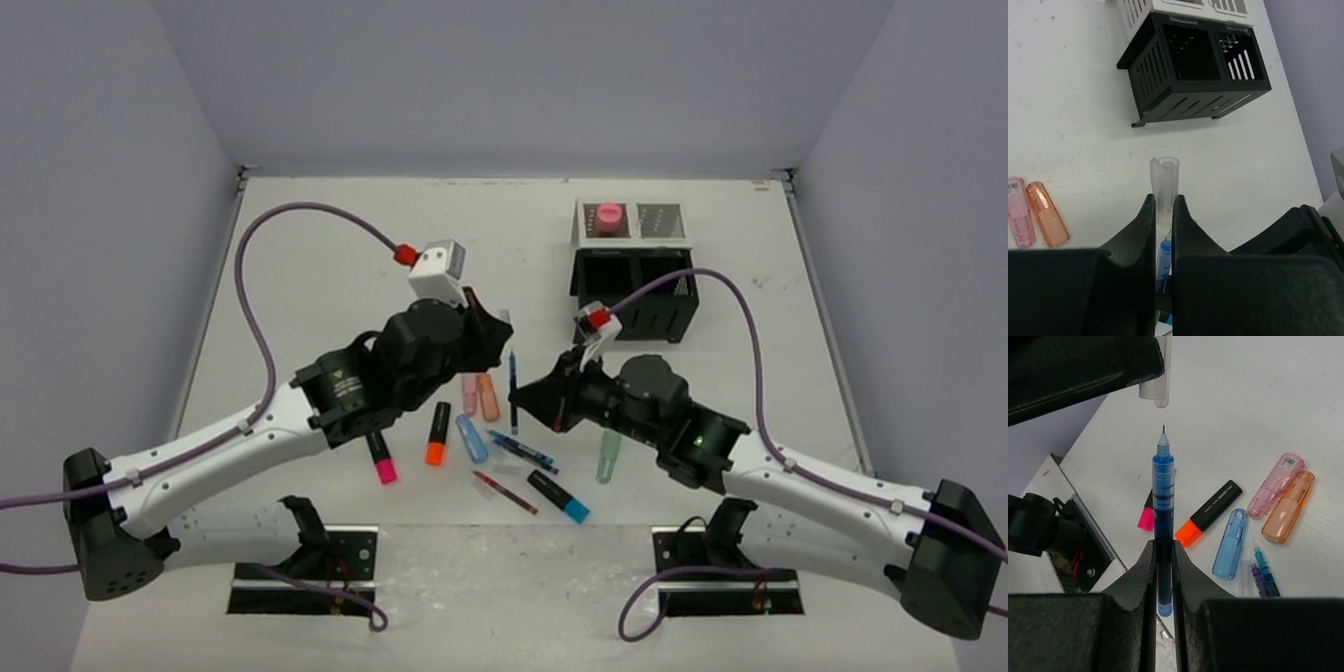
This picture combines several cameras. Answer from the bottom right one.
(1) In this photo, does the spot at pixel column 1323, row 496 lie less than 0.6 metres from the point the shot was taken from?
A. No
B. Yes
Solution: B.
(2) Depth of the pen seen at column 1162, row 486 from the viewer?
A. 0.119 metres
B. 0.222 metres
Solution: A.
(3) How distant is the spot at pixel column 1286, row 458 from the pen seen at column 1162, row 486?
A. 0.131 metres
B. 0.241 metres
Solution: B.
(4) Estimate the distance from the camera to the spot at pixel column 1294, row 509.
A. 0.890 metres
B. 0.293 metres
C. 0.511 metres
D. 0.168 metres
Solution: B.
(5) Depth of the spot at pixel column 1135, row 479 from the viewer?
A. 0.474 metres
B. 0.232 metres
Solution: A.
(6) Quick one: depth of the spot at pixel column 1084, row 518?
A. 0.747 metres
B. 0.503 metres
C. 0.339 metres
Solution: B.
